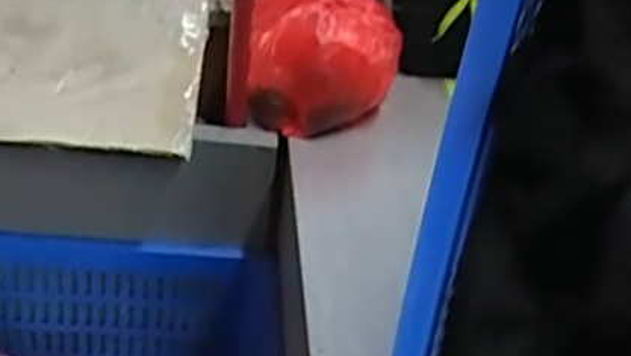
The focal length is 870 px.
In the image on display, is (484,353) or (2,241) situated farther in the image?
(2,241)

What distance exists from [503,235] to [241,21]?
0.44 metres

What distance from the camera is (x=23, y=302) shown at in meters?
0.96

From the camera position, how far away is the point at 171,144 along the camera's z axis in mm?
846

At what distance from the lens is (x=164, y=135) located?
0.85 meters

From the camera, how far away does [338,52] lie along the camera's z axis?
0.90 meters

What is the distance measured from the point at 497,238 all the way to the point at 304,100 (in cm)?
44.7

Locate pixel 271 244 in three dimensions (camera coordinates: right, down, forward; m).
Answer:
(-0.047, 0.072, 0.933)

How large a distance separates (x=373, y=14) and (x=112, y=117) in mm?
310

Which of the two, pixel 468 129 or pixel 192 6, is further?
pixel 192 6

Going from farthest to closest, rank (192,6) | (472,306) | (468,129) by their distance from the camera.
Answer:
(192,6), (472,306), (468,129)

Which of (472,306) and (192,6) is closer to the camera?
(472,306)

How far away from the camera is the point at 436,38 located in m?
1.04

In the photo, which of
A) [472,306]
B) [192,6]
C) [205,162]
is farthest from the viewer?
[192,6]

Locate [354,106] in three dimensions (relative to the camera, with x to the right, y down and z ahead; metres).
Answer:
(0.042, -0.077, 0.933)

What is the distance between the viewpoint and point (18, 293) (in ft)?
3.13

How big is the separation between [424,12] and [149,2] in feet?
1.18

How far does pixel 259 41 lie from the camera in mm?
926

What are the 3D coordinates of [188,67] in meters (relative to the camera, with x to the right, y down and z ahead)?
(-0.149, -0.130, 1.012)

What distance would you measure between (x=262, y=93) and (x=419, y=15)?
10.14 inches

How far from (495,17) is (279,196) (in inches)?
20.14

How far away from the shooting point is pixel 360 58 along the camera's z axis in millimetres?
886

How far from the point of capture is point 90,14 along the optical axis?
109.1 cm
